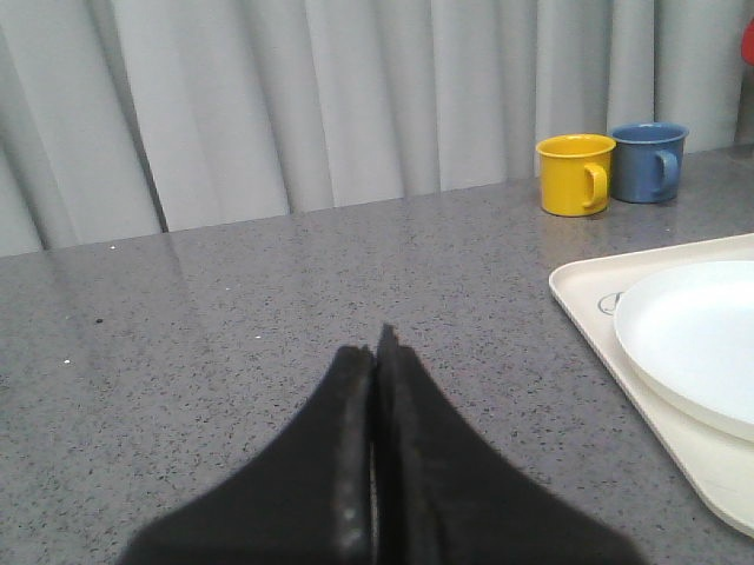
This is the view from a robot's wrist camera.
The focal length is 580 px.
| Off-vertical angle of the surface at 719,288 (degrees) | 58 |
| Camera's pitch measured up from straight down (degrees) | 63 |
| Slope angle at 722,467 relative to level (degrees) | 2 |
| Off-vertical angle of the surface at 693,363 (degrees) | 89 |
